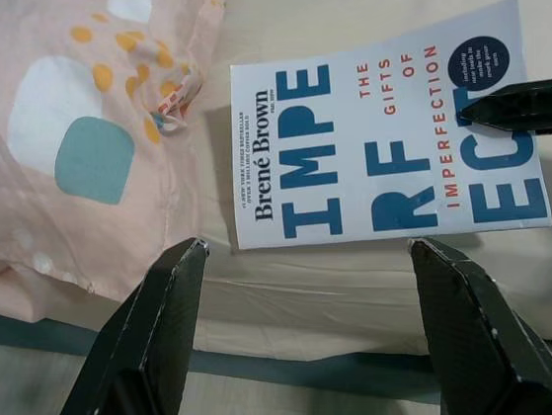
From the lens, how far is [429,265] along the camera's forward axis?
100 mm

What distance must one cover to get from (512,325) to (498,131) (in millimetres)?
217

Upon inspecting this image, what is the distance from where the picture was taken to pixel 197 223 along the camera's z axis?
0.963 ft

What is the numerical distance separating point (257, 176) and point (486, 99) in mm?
157

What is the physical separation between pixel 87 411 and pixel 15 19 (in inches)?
10.40

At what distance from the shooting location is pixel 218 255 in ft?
1.000

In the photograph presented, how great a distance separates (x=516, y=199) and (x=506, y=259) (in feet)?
0.213

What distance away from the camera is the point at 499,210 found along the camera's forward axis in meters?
0.246

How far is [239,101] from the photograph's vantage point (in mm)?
314

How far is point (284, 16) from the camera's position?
0.453 meters

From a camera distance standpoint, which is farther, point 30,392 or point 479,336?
point 30,392

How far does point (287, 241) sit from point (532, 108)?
0.171 m

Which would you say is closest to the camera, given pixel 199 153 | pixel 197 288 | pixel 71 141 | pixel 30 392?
pixel 197 288

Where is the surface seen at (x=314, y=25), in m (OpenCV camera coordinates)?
(0.042, -0.199, 0.443)

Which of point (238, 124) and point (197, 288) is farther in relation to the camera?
point (238, 124)

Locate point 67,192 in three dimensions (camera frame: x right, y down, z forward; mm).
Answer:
(-118, -9, 230)

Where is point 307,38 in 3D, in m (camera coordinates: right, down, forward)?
(0.033, -0.178, 0.428)

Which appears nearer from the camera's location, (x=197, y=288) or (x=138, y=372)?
(x=138, y=372)

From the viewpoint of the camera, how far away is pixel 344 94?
0.961ft

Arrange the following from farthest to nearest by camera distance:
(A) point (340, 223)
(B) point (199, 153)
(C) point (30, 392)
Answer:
(C) point (30, 392) → (B) point (199, 153) → (A) point (340, 223)

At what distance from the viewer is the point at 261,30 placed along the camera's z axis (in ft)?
1.427

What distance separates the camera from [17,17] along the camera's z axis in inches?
9.63

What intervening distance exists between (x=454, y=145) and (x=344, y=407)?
504 mm
